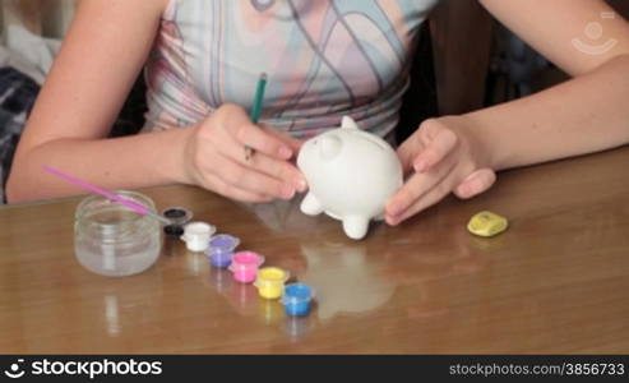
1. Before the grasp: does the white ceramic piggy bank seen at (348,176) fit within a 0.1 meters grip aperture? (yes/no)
yes
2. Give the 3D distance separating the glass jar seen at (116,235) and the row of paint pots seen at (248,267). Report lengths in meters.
0.108 meters
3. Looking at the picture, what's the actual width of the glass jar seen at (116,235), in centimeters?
7.1 centimeters
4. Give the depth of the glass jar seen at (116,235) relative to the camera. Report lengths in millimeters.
1170 millimeters
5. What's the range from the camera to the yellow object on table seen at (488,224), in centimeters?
123.2 centimeters
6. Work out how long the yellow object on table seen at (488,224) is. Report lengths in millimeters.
34 millimeters
